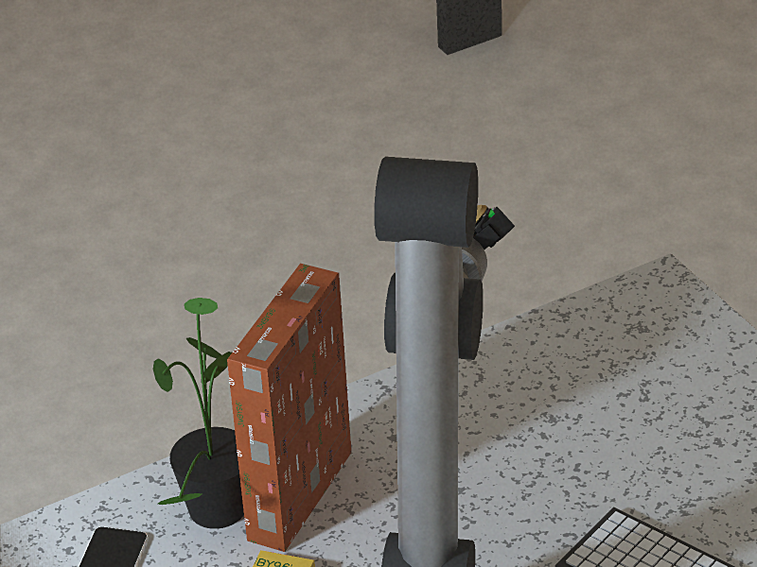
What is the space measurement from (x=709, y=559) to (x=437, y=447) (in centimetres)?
47.3

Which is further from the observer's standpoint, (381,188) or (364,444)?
(364,444)

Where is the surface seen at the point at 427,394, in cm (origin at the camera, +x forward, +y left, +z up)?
(270.1, -5.5, -12.5)

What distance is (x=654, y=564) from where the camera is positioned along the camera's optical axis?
301.7 cm

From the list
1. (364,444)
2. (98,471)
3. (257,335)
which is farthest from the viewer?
(98,471)

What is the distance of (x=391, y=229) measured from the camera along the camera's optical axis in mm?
2599

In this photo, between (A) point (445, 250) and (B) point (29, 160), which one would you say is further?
(B) point (29, 160)

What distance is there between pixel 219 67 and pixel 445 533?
8.622 feet

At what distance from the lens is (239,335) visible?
4552mm

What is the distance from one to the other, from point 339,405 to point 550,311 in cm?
43.8

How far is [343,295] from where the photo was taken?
4634 millimetres

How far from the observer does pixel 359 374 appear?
14.595 ft

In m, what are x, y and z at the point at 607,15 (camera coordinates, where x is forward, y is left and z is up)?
(5.373, -0.510, 0.598)

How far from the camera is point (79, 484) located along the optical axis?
4250mm

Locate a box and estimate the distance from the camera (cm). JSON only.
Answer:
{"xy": [290, 405], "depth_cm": 298.8}

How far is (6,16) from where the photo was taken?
548.3 cm

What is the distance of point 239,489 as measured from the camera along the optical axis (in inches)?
121.60

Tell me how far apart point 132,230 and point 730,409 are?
186.4cm
